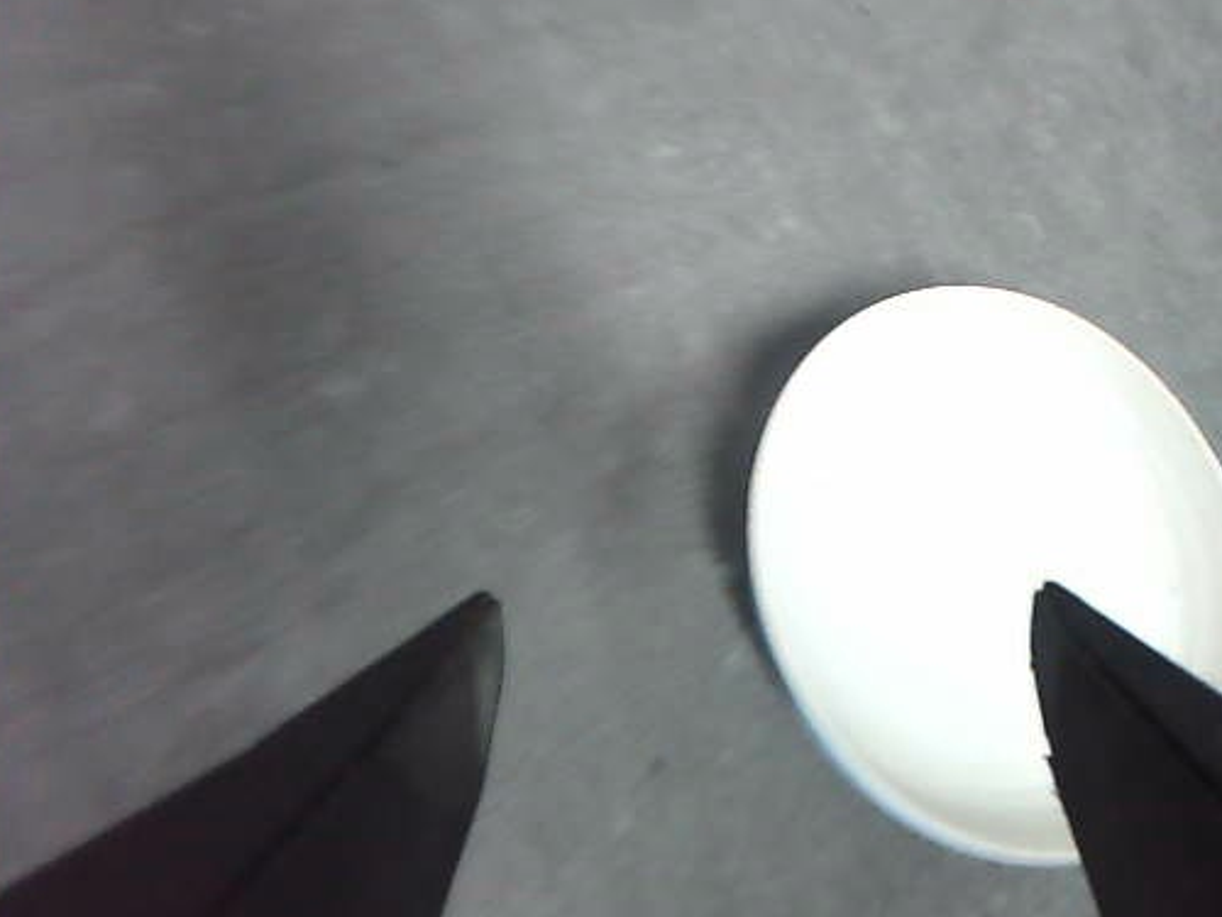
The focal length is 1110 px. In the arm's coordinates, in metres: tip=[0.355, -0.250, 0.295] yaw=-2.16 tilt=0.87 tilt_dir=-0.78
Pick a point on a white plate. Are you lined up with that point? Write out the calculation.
White plate: pixel (966, 448)
Spot straight below the gripper: (589, 839)
Gap right in the picture ≈ 0.135 m
Gap up in the picture ≈ 0.141 m
Picture right, in the arm's axes = (cos(yaw), sin(yaw)) = (cos(-2.16), sin(-2.16)) = (-0.556, -0.831)
Picture up, in the arm's axes = (-sin(yaw), cos(yaw)) = (0.831, -0.556)
Move = gap right * picture right + gap up * picture up = 0.135 * (-0.556, -0.831) + 0.141 * (0.831, -0.556) = (0.042, -0.191) m
New position = tip + move = (0.355, -0.250) + (0.042, -0.191) = (0.397, -0.441) m
Distance to move = sqrt(0.042^2 + (-0.191)^2) = 0.196 m
Lined up (within 0.02 m)? 0.196 >= 0.02, so no
